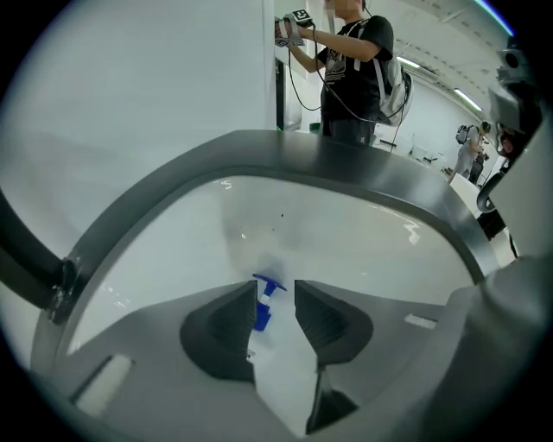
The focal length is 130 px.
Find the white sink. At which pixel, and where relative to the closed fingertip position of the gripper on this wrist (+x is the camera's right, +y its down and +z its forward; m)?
(346, 224), offset (0.063, -0.049, 0.012)

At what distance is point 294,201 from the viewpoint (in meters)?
0.132

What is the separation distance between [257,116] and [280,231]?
393mm

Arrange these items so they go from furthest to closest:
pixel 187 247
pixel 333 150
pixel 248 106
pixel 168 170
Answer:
pixel 248 106
pixel 333 150
pixel 168 170
pixel 187 247

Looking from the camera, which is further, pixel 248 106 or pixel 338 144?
pixel 248 106

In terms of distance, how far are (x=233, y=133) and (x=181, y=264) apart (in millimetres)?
288

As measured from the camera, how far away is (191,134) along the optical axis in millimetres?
183

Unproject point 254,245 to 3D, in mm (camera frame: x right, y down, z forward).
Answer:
(-28, 34, 162)

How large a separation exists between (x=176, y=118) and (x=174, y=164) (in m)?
0.080

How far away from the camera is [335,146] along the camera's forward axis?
192 millimetres

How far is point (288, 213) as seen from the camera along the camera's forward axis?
0.456 feet

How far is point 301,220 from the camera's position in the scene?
0.137 meters

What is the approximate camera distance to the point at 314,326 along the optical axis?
0.074 m

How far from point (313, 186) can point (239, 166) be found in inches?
3.26

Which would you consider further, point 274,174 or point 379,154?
point 379,154

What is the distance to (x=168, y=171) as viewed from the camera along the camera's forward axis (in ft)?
0.457

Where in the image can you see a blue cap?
[261, 305]

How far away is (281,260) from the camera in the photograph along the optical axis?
158mm

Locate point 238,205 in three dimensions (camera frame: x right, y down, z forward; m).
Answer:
(-0.045, -0.016, 0.147)
